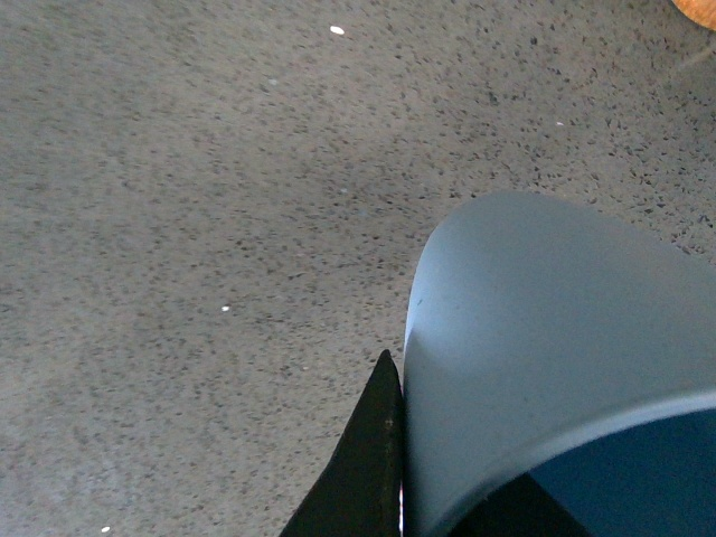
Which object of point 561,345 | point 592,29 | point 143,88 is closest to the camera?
point 561,345

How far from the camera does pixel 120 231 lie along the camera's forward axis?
23.4 centimetres

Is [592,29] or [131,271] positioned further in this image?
[131,271]

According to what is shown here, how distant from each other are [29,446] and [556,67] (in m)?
0.342

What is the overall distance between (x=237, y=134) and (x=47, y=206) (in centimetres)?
11.4

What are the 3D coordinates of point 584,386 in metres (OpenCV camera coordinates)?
(0.029, 0.014, 0.056)

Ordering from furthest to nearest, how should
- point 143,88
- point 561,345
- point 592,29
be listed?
point 143,88, point 592,29, point 561,345

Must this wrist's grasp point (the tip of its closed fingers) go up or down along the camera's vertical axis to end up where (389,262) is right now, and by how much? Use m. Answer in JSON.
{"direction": "up", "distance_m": 0.027}

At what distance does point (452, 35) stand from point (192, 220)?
6.05 inches

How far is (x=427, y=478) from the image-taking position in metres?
0.064

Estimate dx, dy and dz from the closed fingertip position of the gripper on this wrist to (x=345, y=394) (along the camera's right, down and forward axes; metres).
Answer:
(-0.015, 0.039, 0.125)

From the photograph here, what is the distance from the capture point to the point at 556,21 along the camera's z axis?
19.6 centimetres

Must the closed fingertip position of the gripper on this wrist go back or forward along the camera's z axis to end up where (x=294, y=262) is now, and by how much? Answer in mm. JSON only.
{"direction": "forward", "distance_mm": 121}

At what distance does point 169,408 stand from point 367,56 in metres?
0.207

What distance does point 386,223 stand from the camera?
21.5 centimetres

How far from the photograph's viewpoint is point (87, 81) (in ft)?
0.750

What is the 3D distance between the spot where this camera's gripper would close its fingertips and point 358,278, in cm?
12.0

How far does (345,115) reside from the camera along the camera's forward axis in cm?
21.3

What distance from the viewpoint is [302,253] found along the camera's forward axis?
0.222 m

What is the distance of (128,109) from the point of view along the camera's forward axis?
0.227 m

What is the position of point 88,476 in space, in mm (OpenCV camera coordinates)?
(-152, 114, 251)

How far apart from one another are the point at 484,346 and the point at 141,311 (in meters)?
0.213

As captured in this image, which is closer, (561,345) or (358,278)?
(561,345)

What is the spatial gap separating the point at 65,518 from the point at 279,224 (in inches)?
8.42

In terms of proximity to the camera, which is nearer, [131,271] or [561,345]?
[561,345]

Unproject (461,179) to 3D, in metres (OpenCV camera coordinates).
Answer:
(0.049, -0.044, 0.208)

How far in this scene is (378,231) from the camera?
0.216 meters
